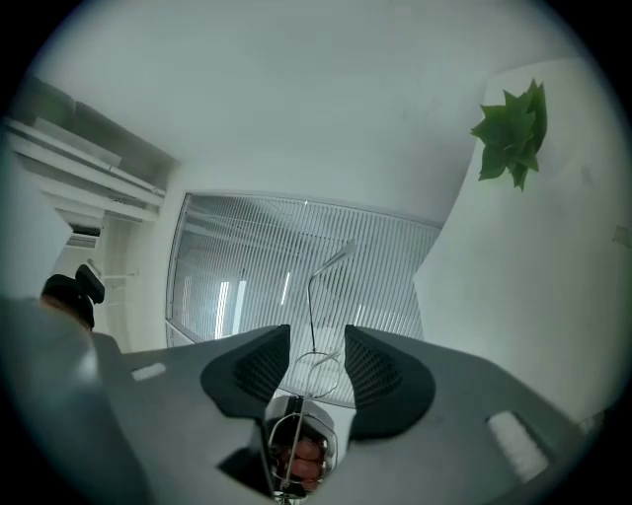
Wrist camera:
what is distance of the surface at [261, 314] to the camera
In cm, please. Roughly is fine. 68 cm
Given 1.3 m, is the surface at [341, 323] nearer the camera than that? Yes
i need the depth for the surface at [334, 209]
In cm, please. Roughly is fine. 69 cm
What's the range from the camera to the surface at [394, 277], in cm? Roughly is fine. 61 cm
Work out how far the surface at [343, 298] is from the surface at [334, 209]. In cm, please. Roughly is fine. 41 cm
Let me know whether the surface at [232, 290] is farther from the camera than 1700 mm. No
